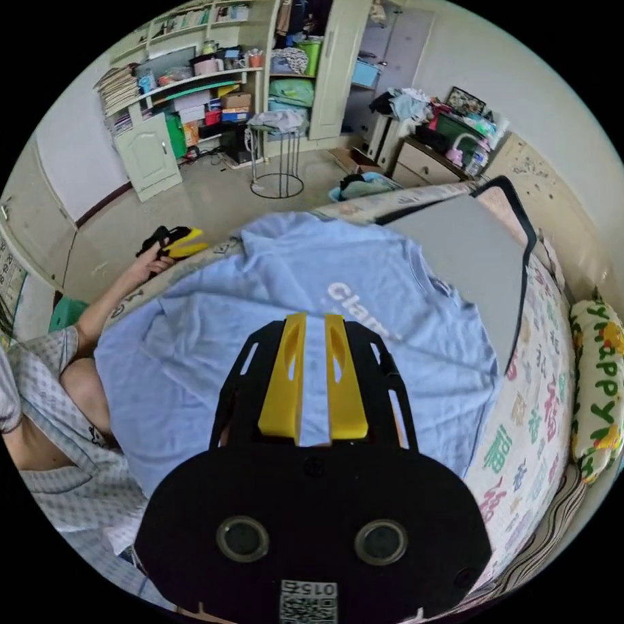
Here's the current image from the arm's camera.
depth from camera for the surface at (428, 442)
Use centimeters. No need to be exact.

24 cm, roughly.

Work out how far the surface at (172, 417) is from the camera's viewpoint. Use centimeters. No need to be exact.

It's roughly 22 cm from the lens.

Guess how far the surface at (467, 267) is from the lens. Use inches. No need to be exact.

Estimated at 18 in.

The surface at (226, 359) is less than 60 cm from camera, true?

Yes.

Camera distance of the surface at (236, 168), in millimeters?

Its depth is about 1515 mm.

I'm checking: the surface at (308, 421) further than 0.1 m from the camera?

Yes.

